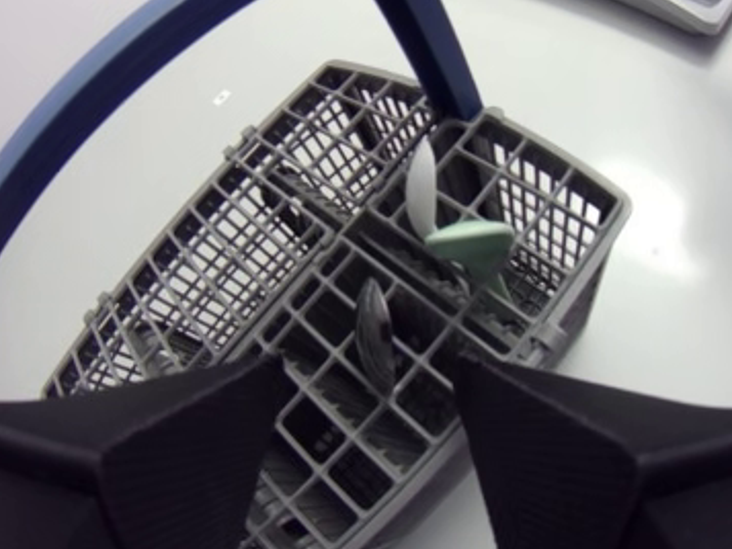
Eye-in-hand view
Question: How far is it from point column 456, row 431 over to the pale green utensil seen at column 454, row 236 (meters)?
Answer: approx 0.052 meters

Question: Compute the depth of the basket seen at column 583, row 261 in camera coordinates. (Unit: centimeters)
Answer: Somewhere near 12.2 centimeters.

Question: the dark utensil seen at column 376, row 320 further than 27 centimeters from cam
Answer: no

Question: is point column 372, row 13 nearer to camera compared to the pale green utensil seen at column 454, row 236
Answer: no

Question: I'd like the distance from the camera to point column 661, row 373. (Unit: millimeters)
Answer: 202 millimeters.

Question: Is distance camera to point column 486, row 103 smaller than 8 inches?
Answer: no

